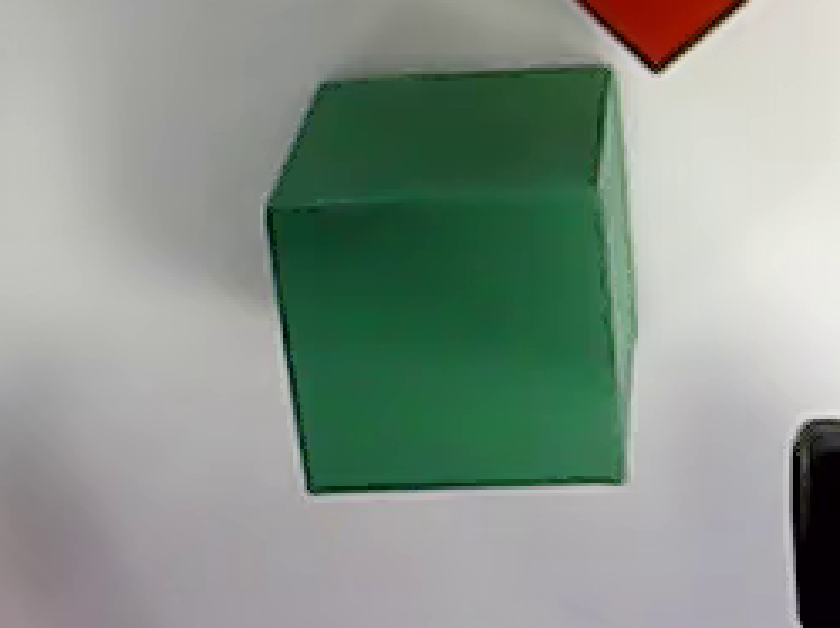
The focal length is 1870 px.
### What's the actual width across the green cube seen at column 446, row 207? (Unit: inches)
0.8 inches

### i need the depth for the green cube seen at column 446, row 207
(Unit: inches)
4.3 inches

